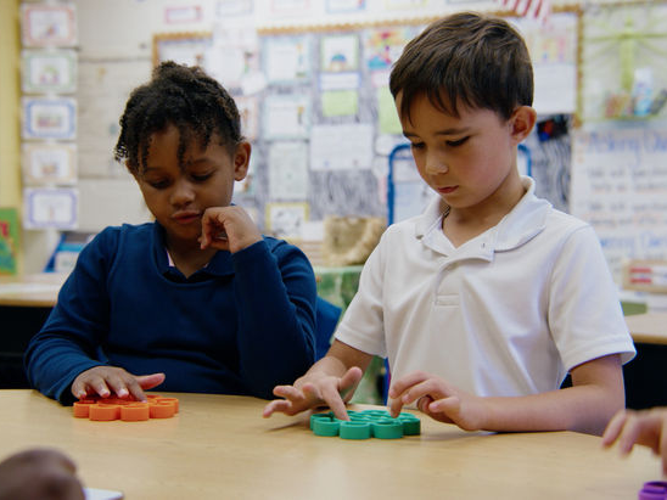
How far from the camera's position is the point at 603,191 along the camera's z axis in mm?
4035

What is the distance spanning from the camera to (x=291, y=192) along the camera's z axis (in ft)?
15.3

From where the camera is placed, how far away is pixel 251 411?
108 cm

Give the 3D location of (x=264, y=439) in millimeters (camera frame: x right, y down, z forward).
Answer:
(-75, 206, 905)

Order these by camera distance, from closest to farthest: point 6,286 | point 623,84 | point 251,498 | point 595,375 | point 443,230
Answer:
point 251,498 → point 595,375 → point 443,230 → point 6,286 → point 623,84

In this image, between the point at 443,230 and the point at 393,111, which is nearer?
the point at 443,230

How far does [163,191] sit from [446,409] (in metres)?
0.64

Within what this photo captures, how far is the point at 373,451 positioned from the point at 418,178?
2.76m

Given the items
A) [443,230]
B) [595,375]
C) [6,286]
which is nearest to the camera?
[595,375]

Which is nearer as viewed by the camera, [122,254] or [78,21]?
[122,254]

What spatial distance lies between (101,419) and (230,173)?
21.1 inches

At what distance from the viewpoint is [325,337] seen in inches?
63.9

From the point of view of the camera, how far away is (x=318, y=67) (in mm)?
4593

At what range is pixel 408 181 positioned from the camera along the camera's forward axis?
11.4ft

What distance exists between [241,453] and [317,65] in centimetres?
396

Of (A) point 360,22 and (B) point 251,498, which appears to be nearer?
(B) point 251,498

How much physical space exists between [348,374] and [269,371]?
8.7 inches

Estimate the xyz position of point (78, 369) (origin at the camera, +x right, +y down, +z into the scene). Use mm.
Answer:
(-354, 166, 1152)

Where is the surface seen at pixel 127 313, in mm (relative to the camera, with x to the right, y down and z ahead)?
(-335, 103, 1348)

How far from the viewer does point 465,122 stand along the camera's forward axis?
116 centimetres

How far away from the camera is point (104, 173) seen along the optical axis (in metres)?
4.96

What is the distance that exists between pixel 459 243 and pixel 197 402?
0.45 metres

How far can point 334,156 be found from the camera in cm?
459
